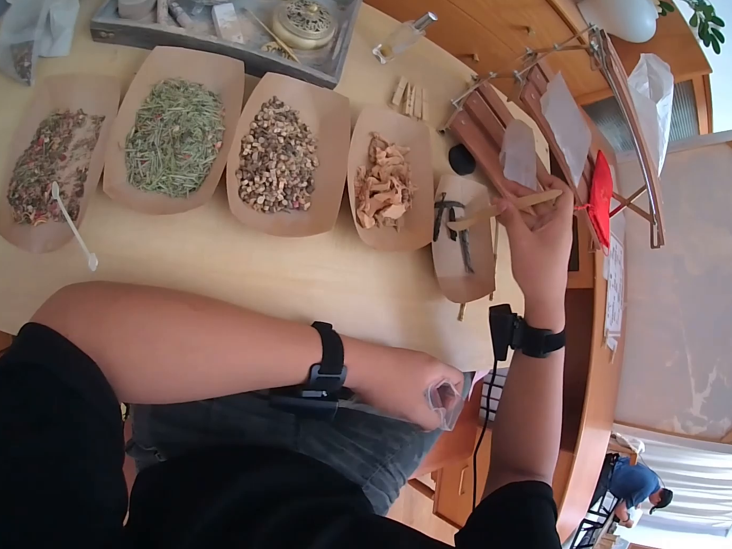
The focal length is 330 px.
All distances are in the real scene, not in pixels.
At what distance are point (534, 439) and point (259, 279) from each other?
1.233 ft

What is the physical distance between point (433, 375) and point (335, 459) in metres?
0.268

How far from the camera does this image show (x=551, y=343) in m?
0.326

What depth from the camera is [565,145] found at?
32.2 centimetres

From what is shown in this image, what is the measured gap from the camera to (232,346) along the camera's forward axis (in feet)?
0.766

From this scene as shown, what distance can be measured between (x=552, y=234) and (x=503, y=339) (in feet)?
0.459

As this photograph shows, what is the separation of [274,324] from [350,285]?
0.404 feet

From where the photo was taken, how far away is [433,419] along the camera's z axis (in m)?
0.309

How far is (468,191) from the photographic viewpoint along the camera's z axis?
45.1cm

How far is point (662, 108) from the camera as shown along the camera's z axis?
0.206 m

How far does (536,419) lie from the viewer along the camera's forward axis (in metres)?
0.333

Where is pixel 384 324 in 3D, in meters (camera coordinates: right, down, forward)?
(0.024, 0.064, 0.406)

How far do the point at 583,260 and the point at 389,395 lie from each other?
68.0 centimetres

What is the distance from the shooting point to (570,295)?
73.1 cm

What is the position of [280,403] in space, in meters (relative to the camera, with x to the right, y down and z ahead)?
(-0.085, 0.126, 0.292)

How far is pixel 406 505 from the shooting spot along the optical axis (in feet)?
4.246

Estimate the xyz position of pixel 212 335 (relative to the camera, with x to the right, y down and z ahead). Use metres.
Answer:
(-0.117, 0.047, 0.225)

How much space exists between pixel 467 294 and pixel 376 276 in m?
0.140
